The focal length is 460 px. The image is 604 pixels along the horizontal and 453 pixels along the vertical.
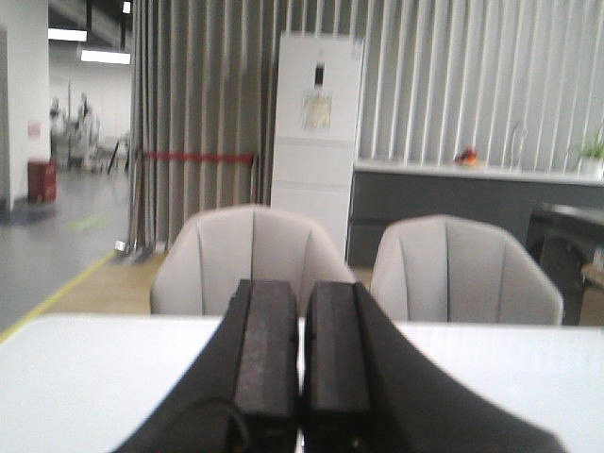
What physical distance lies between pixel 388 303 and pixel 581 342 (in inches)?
16.73

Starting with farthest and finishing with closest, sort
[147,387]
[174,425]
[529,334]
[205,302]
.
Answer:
[205,302], [529,334], [147,387], [174,425]

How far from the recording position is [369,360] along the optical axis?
84 mm

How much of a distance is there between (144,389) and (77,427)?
0.107 m

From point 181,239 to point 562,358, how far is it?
0.865m

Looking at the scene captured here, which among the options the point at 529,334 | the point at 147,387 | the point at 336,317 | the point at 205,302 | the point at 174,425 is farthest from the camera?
the point at 205,302

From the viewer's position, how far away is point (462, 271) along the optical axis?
129.0 centimetres

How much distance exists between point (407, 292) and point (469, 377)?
496 millimetres

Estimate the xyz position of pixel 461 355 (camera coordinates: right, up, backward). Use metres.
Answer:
(0.287, -0.270, -0.840)

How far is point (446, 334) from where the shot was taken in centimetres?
92.3

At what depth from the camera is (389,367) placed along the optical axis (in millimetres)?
78

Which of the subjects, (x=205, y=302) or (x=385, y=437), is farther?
(x=205, y=302)

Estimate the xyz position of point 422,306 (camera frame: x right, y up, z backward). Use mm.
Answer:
(327, -275, -1268)

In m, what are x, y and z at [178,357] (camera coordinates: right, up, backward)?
(-0.203, -0.248, -0.761)

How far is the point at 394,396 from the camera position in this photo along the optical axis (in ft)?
0.232

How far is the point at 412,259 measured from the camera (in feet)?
4.175

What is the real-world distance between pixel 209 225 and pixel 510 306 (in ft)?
2.686

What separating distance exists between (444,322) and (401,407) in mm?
1312

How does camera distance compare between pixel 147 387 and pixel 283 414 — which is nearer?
pixel 283 414

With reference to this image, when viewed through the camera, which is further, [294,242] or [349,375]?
[294,242]

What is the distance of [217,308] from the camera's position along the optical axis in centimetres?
118.9

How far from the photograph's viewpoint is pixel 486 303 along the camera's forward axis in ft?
4.143

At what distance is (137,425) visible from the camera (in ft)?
1.912
